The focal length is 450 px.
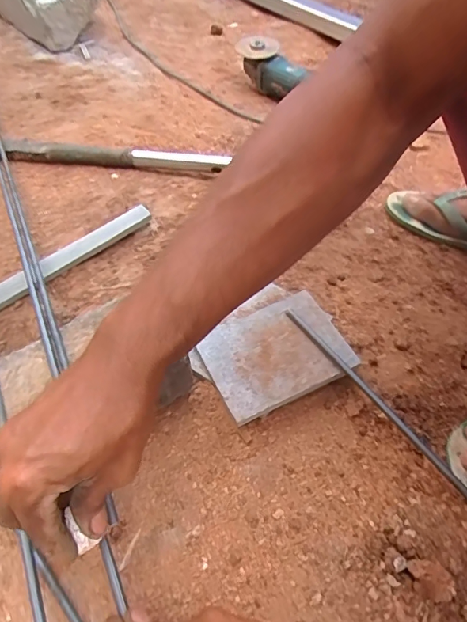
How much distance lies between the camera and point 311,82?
0.28 m

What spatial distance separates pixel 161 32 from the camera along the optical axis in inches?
45.64

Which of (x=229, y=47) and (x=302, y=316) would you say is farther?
(x=229, y=47)

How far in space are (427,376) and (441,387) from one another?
1.7cm

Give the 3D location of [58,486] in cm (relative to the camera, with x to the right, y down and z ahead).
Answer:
(-10.1, 10.1, 25.0)

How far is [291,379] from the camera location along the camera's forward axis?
0.48 meters

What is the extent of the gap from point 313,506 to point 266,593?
0.289 ft

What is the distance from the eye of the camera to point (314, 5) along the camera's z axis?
1.32 meters

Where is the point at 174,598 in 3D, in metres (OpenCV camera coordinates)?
(-0.049, 0.238, 0.360)

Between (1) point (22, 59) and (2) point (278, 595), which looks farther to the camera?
(1) point (22, 59)

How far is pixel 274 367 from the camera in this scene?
1.596ft

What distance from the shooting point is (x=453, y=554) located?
1.303ft

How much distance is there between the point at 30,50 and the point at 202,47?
405mm

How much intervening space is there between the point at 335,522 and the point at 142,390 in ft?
0.84

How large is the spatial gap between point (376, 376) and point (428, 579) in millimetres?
200

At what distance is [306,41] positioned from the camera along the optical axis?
113.1 cm

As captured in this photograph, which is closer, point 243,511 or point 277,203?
point 277,203

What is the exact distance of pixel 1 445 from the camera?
25.4 cm

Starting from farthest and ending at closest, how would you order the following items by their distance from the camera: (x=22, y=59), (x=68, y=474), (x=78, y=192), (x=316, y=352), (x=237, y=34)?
(x=237, y=34) > (x=22, y=59) > (x=78, y=192) > (x=316, y=352) > (x=68, y=474)

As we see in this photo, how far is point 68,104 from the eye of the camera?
86.5 cm

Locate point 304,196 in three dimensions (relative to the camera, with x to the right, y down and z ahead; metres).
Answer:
(0.044, -0.070, 0.282)

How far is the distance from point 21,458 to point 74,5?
111.8 centimetres

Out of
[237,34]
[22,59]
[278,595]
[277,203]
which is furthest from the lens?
[237,34]
